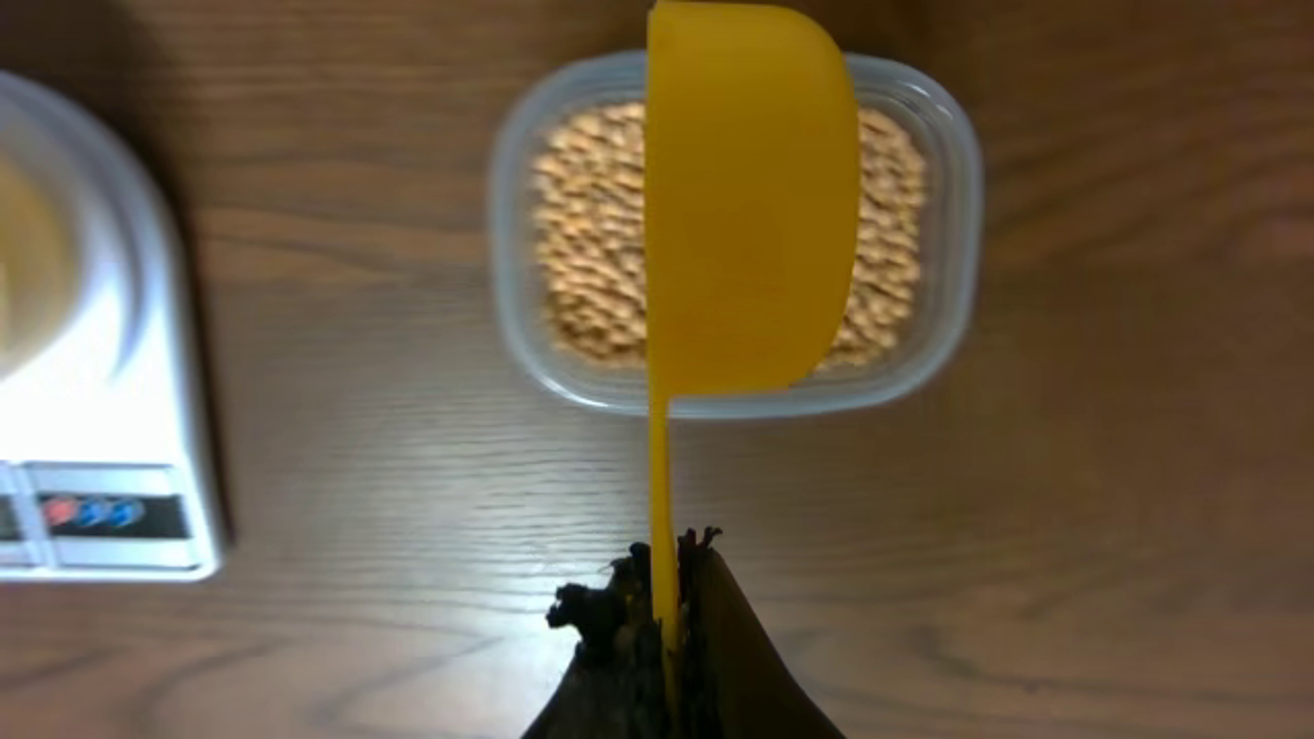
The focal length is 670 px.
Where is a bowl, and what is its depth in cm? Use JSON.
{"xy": [596, 83], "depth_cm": 21.4}
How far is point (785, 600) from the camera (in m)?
0.332
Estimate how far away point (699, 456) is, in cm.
31.4
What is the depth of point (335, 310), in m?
0.294
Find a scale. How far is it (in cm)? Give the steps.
Pixel: (107, 469)
Edges: (111, 134), (111, 579)
Span in pixels = 579 - 134 = 445 px
True span ≈ 20.0 cm
Depth = focal length * true span / span in pixels = 670 * 20.0 / 445 = 30.1 cm
